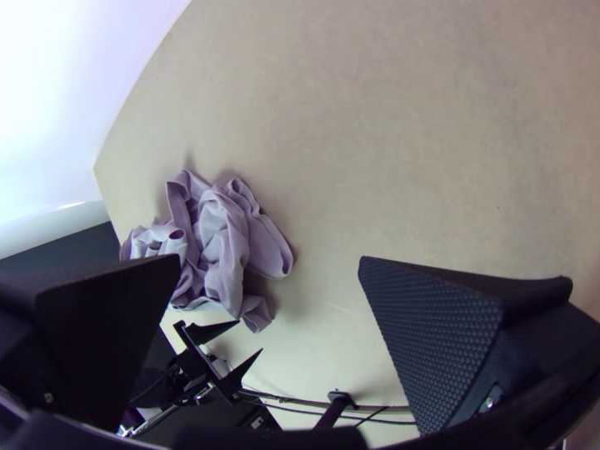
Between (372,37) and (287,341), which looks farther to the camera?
(287,341)

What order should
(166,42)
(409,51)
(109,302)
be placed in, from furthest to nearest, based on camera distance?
(166,42)
(409,51)
(109,302)

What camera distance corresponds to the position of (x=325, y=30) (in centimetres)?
26.5

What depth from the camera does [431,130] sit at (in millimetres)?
252

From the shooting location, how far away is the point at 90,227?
1.468 metres

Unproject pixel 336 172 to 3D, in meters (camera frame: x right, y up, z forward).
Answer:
(0.042, 0.059, 0.326)

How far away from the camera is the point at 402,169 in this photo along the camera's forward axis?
0.284 metres

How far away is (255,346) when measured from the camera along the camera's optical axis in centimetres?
54.0

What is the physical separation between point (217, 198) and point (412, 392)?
0.372 m

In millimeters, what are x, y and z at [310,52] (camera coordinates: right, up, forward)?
(16, 195, 285)

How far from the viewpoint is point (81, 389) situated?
4.5cm

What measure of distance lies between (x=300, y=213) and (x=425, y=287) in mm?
306

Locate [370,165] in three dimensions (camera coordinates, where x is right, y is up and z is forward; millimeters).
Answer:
(77, 63, 301)

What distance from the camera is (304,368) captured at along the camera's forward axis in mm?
483

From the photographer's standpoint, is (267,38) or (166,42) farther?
(166,42)

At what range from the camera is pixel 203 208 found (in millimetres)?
432

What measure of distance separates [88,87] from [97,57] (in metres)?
0.095

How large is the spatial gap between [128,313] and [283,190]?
1.033 ft

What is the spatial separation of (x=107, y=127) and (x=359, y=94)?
26.43 inches

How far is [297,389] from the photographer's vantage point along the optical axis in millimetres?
521

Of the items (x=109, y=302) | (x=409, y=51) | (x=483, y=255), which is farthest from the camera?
(x=483, y=255)

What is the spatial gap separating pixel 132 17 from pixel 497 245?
2.003 feet

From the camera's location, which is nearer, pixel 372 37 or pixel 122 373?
pixel 122 373
